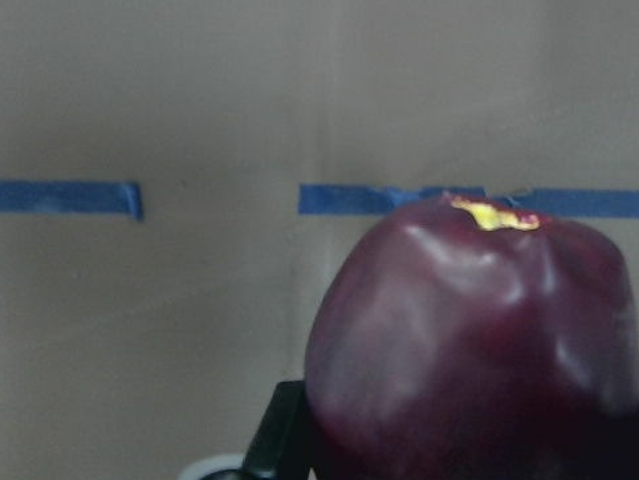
### From the end effector's own viewpoint, up or down to point at the dark purple-maroon apple?
Up

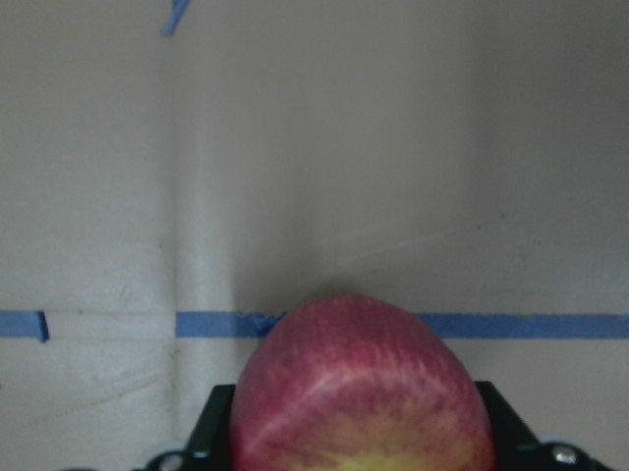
### From the end effector's own viewpoint, up or down to point at the red apple?
Up

